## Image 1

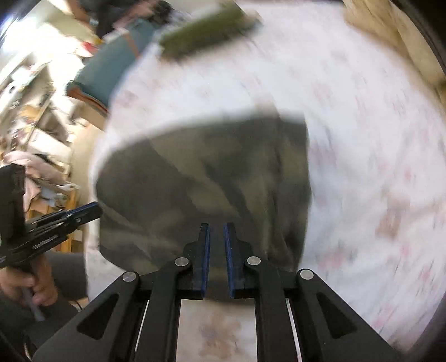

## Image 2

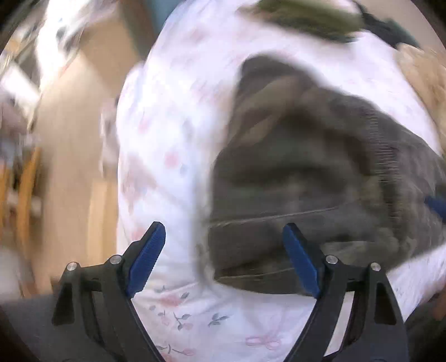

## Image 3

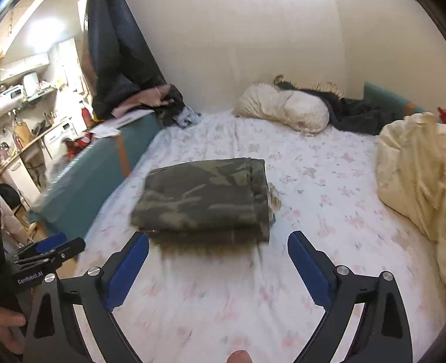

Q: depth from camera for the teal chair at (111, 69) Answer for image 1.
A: It's roughly 44 cm from the lens.
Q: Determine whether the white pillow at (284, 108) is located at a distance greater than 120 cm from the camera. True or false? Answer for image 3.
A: false
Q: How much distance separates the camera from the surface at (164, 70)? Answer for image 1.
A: It's 39 cm away.
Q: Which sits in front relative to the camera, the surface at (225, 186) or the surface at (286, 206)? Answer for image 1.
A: The surface at (286, 206) is closest.
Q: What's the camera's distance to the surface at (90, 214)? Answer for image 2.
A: Maybe 49 cm.
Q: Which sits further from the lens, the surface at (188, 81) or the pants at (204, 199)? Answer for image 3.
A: That's the surface at (188, 81).
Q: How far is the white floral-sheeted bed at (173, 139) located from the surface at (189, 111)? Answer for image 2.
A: Just about 4 cm.
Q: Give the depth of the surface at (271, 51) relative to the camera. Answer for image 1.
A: Its depth is about 26 cm.
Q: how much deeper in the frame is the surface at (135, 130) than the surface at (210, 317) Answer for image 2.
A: I'd say 6 cm.
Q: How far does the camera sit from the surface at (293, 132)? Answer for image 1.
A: Maybe 19 cm.
